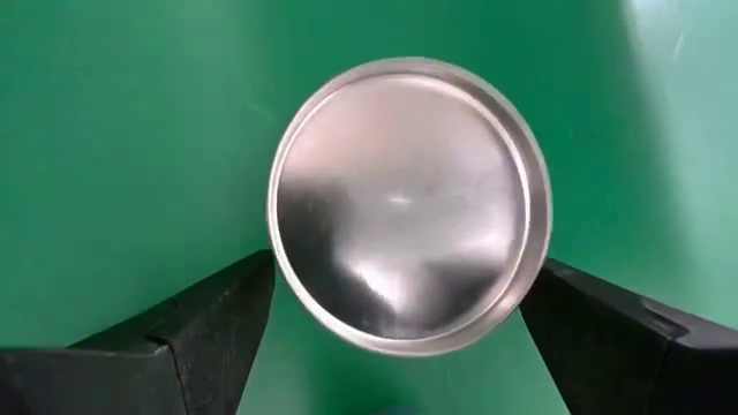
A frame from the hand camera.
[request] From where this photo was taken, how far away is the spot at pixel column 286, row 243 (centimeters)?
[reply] 9.2
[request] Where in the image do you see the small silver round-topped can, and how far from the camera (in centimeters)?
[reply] column 409, row 219, 9.6cm
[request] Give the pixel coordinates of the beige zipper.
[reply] Not found.
